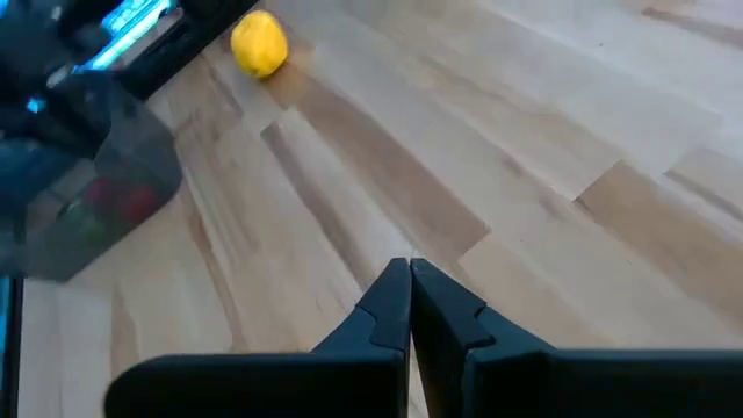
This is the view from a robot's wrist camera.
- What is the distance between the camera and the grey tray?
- 0.347 metres
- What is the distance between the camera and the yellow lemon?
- 0.371 metres
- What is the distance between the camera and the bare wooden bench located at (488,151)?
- 0.257 metres
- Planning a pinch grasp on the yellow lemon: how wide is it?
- 0.059 metres
